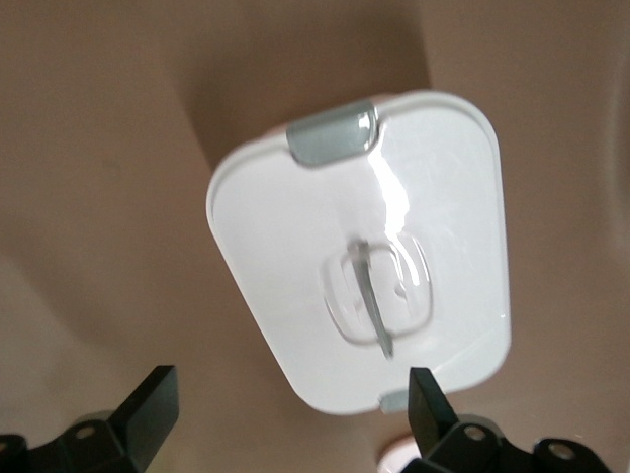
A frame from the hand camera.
1. i need the depth for the spot at pixel x=586, y=420
In centimetres, please. Reply in plain English.
Around 72.6 cm.
2. Do you have the box in sight? Reply YES or NO.
YES
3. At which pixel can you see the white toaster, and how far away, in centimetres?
I can't see the white toaster here.
